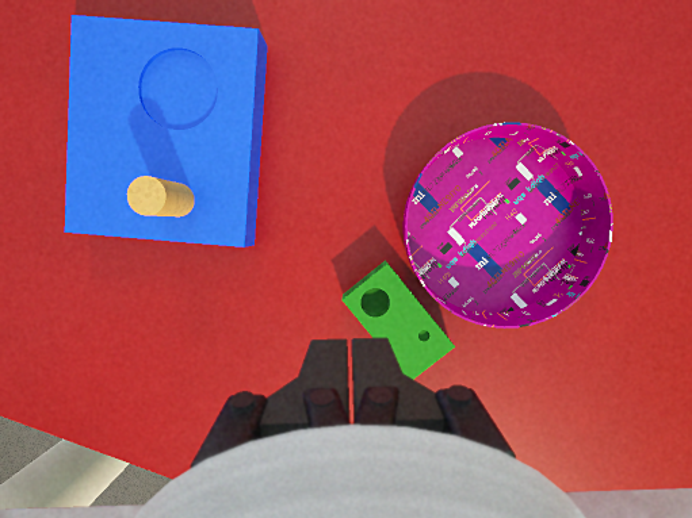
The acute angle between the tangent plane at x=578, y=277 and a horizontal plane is 87°.
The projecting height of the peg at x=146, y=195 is 0.04 m.
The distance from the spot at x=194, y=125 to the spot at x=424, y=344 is 0.20 m.
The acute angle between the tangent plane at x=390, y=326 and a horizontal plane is 0°.
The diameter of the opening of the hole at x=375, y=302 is 0.02 m.
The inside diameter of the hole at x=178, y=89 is 0.05 m.
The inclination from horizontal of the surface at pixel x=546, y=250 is 0°.
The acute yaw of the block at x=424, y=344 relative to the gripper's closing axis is 53°.
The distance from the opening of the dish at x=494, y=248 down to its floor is 0.03 m.
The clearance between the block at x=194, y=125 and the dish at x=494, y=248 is 0.10 m.
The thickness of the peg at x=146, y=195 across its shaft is 0.02 m.
